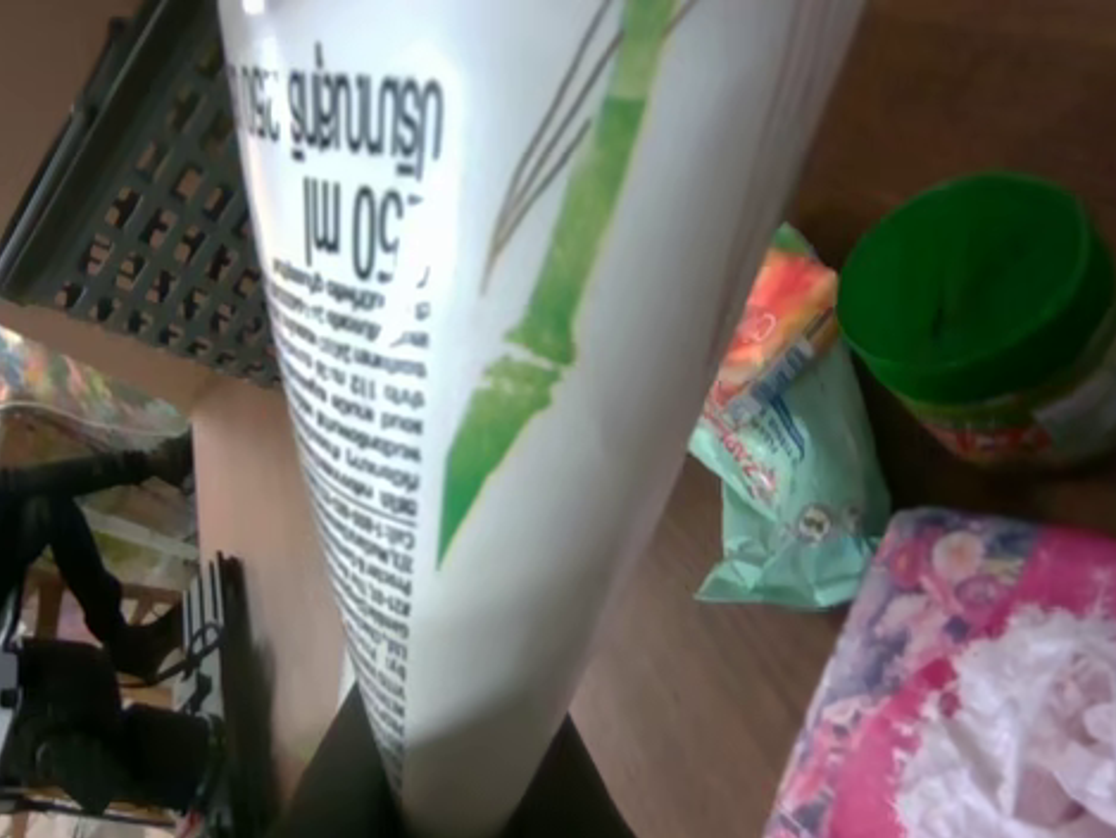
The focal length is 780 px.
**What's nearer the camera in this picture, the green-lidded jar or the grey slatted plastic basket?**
the green-lidded jar

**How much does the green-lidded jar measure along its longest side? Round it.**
10 cm

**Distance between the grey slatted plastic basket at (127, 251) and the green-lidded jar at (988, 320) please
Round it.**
46 cm

